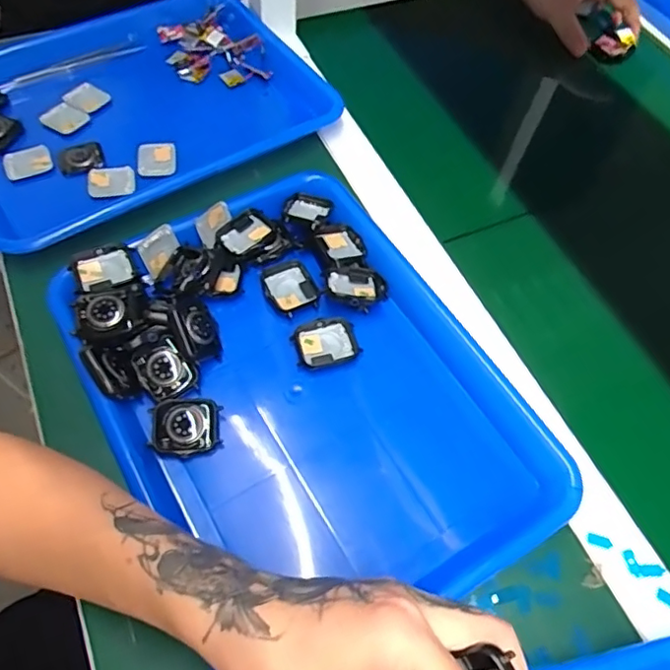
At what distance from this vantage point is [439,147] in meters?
0.92

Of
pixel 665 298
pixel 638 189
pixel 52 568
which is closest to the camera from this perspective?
pixel 52 568

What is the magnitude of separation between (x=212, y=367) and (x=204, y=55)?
1.166 ft

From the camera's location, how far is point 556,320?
46.7cm

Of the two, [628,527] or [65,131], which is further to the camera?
[65,131]

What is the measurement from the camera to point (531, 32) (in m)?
0.79

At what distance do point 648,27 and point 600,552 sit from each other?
0.58 m

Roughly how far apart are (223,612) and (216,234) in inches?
11.47

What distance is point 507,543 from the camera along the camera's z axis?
0.34 m

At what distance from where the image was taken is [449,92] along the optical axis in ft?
2.77

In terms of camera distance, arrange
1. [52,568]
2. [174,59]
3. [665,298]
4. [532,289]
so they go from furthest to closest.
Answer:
[665,298], [174,59], [532,289], [52,568]

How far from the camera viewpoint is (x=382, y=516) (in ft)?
1.20

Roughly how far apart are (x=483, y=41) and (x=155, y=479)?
0.72m

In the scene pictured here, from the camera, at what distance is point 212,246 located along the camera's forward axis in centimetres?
44.6

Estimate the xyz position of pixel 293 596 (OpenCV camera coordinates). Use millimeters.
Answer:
(-18, 114, 244)

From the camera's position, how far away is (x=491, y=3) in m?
0.74

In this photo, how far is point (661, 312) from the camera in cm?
122.0

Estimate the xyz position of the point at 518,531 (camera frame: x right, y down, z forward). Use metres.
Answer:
(0.111, 0.119, 0.346)

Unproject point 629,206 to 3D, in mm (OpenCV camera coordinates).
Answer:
(561, -246, 1105)

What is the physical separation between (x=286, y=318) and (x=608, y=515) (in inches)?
10.19

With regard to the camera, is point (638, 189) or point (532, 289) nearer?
point (532, 289)

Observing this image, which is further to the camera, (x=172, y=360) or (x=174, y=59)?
(x=174, y=59)

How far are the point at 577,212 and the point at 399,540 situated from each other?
951 mm
